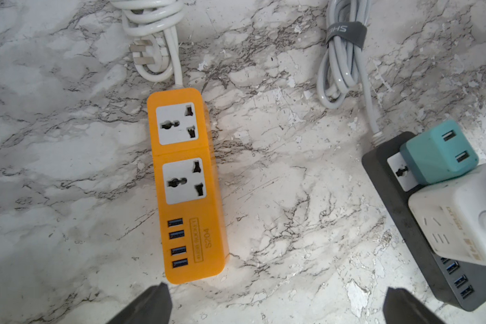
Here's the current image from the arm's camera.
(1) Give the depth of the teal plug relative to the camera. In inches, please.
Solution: 7.0
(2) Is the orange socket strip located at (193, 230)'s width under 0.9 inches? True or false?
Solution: false
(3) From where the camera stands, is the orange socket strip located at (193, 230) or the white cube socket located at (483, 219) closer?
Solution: white cube socket
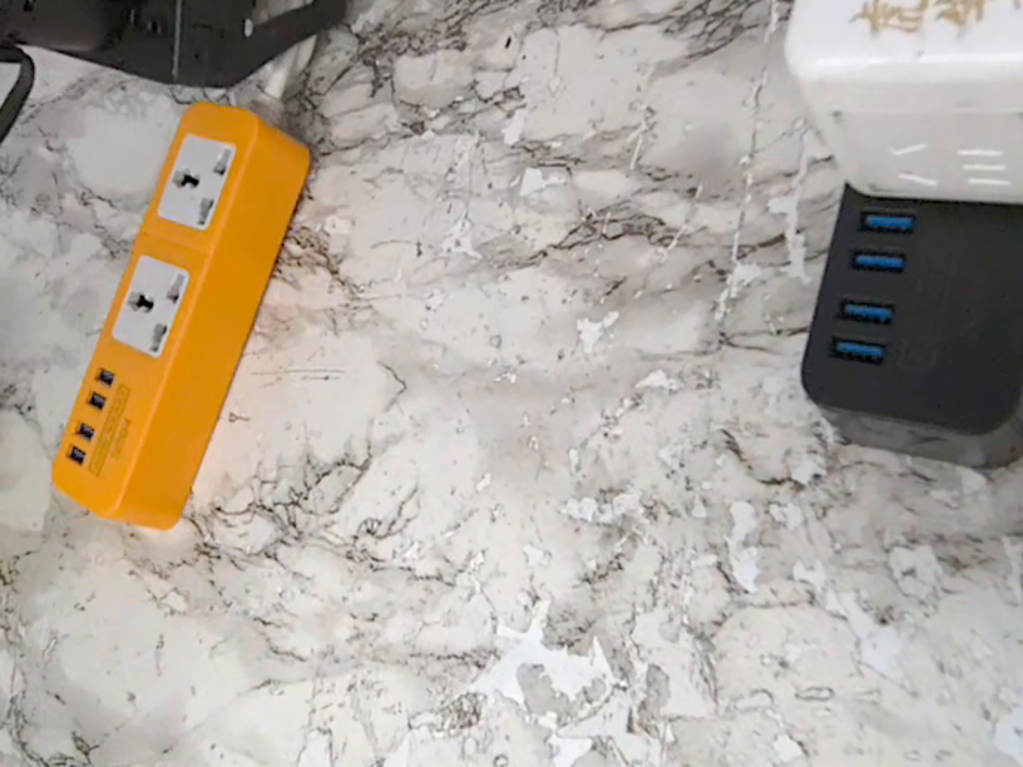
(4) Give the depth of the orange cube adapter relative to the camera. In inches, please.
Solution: 14.8
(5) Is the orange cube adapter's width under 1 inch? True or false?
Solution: false
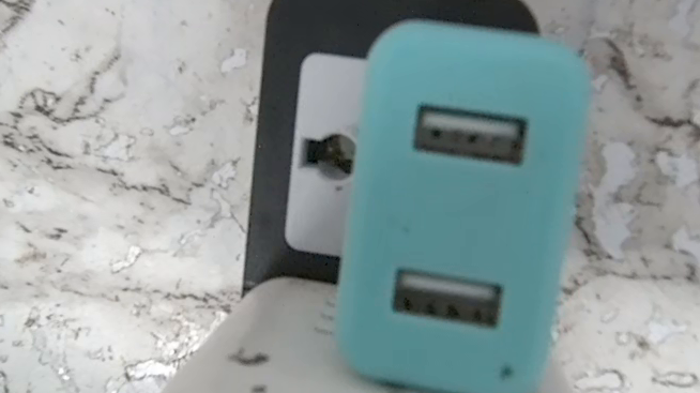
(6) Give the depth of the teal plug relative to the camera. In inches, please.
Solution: 3.1
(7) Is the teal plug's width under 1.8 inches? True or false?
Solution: true
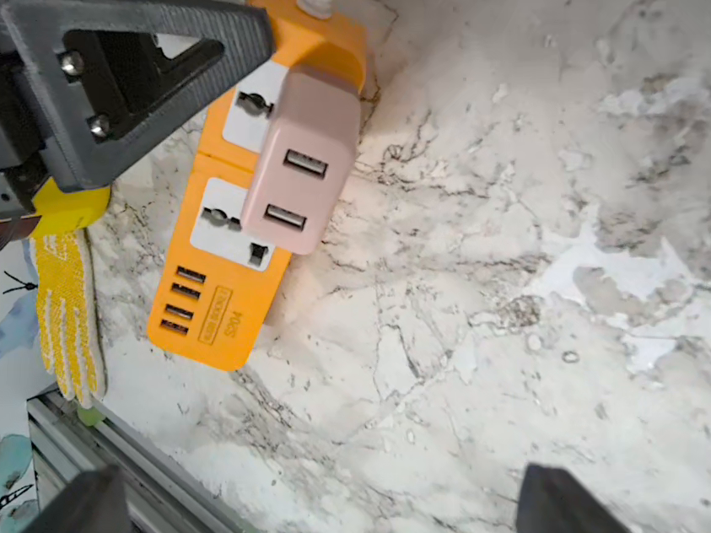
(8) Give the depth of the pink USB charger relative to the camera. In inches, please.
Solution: 6.3
